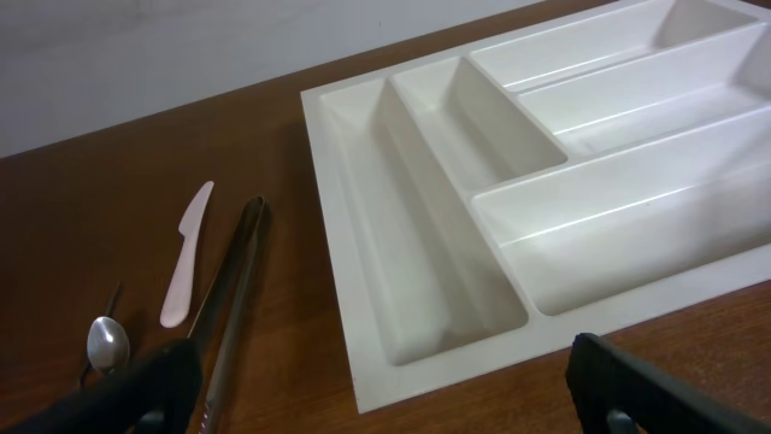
1. Starting from the centre of the picture, which direction leads toward the white plastic knife @ [175, 309], right or left?
Left.
2. If the white plastic knife @ [175, 309] were slid right in the camera's view with the gripper held still, would the two get closer?
Yes.
